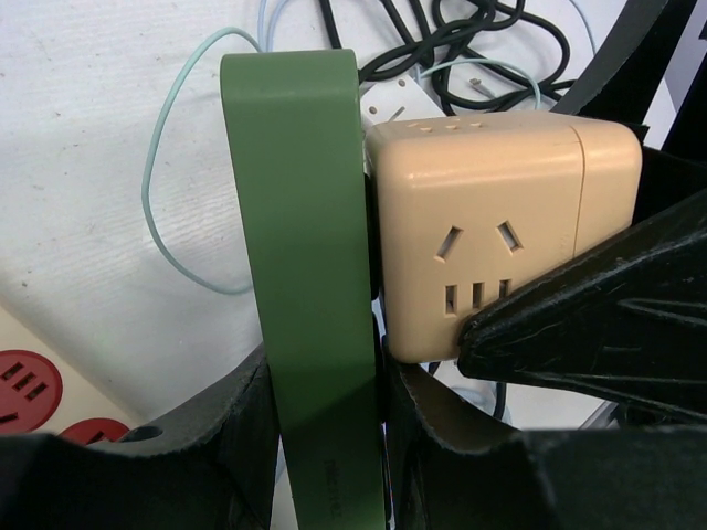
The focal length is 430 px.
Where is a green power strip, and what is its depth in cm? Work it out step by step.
Location: (298, 221)
Edges: (255, 296), (369, 287)
Size in the image = √((369 - 255)² + (296 - 287)²) = 114 px
Actual size ≈ 2.7 cm
Distance from the camera = focal length × actual size / size in the image = 430 × 2.7 / 114 = 10.2 cm
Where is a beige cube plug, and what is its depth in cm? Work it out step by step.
Location: (486, 221)
Edges: (381, 245), (631, 218)
Size in the image = √((631 - 381)² + (245 - 218)²) = 251 px
Actual size ≈ 5.6 cm
Distance from the camera = focal length × actual size / size in the image = 430 × 5.6 / 251 = 9.6 cm
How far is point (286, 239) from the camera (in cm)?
9.8
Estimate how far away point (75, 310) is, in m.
0.218
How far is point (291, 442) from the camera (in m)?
0.121
